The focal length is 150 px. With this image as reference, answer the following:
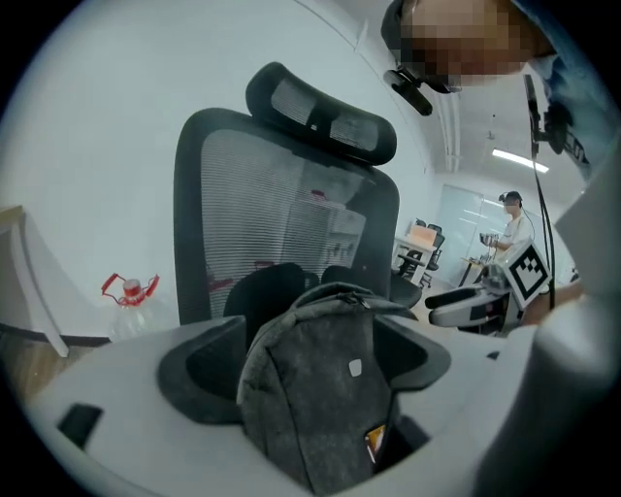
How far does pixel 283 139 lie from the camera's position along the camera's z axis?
24.0cm

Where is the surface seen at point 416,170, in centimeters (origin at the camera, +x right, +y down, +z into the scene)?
(158.0, -117.0, 177.3)

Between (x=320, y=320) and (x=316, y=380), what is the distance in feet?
0.258

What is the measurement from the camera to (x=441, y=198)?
2.731 metres

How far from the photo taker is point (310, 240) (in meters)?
0.274

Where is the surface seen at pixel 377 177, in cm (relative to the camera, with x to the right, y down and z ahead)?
(17.8, -19.0, 35.1)

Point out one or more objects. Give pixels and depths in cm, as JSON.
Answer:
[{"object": "black chair", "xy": [281, 203], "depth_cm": 25.3}]

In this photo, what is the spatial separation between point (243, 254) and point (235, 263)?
0.060 feet

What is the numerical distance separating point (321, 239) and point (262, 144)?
0.210 metres

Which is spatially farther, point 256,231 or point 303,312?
point 256,231

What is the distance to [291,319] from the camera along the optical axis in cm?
17.0

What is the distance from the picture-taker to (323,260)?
28.3cm

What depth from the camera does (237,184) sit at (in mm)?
217

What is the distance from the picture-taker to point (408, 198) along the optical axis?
1837 millimetres

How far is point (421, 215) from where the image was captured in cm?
261.0

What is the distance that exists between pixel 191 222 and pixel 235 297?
13.0 cm

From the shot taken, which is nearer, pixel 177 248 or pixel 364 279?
pixel 177 248

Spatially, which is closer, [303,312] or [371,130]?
[303,312]
